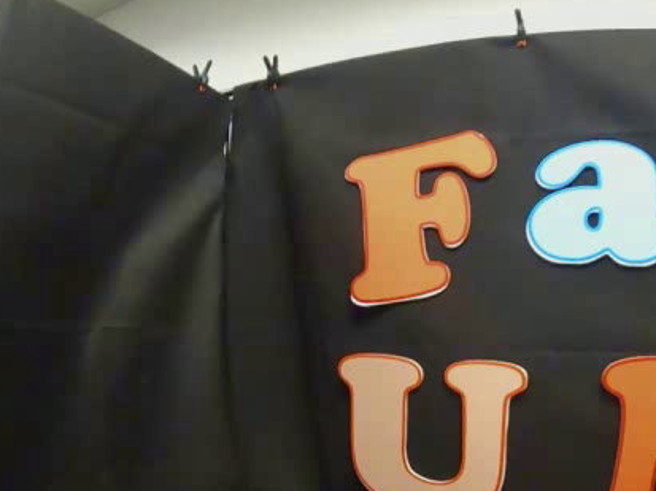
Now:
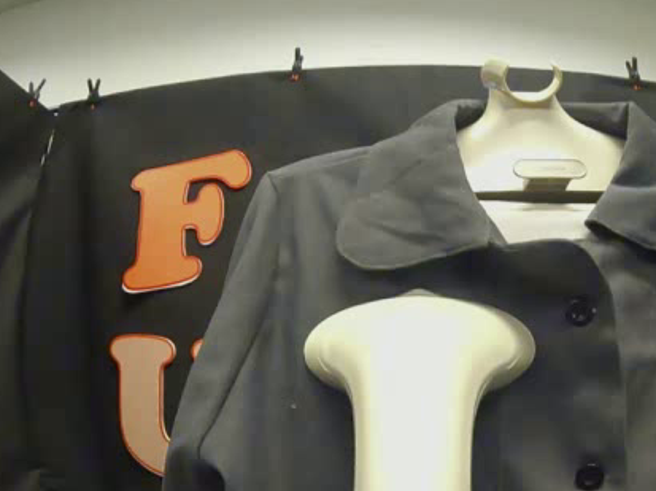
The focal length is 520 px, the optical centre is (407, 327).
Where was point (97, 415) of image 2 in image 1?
[318, 438]
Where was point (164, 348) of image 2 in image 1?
[407, 371]
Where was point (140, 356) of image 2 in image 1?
[377, 379]
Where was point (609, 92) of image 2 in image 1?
out of view
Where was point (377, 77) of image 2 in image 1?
[615, 41]
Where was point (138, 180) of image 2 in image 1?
[353, 170]
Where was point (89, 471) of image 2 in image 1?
out of view
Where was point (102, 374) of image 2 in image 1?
[325, 393]
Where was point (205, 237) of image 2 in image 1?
[451, 238]
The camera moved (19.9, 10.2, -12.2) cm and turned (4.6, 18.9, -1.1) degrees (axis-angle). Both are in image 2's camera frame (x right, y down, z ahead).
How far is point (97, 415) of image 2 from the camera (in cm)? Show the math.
Same point in image 1: (318, 438)
Lens distortion: too large to triangulate
Estimated depth ~ 92.6 cm
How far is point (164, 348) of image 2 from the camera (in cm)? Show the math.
Same point in image 1: (407, 371)
Lens distortion: too large to triangulate
Estimated depth ~ 93.2 cm
